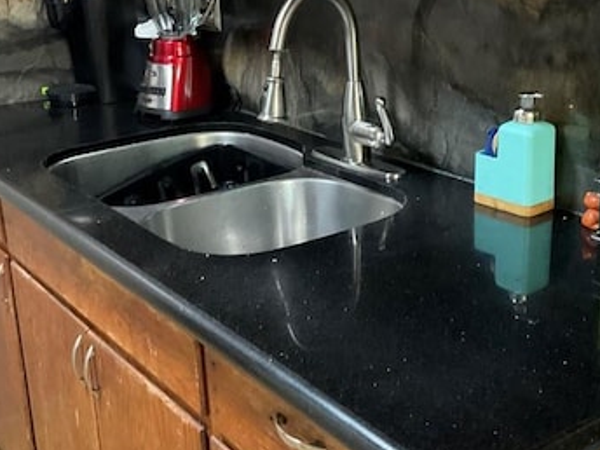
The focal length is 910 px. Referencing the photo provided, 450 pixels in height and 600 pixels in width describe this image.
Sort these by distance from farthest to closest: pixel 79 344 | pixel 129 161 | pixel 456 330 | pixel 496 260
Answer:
1. pixel 129 161
2. pixel 79 344
3. pixel 496 260
4. pixel 456 330

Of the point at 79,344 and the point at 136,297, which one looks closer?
the point at 136,297

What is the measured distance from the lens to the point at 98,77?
235 centimetres

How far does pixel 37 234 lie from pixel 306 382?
91 centimetres

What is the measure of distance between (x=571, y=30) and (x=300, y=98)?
0.76m

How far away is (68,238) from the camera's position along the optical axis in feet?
4.91

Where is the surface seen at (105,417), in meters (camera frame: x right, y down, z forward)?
(-0.35, 0.34, 1.64)

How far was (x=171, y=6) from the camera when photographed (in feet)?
7.37

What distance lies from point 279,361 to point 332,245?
38 cm

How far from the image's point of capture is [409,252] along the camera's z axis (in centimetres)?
137

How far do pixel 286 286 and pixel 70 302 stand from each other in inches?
23.1

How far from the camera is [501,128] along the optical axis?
1.46 m

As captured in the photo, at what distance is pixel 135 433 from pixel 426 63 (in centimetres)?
83

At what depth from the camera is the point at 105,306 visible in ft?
5.00

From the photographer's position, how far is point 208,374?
126 centimetres

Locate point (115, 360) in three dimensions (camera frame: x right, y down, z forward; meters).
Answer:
(-0.31, 0.23, 1.54)

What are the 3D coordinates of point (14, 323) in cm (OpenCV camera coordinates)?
(-63, 22, 202)

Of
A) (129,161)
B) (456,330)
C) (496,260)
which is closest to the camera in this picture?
(456,330)

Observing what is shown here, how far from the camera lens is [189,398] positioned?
52.5 inches

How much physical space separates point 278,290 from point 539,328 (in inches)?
13.7

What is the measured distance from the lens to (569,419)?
930mm

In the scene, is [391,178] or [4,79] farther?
[4,79]

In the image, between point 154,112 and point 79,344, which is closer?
point 79,344
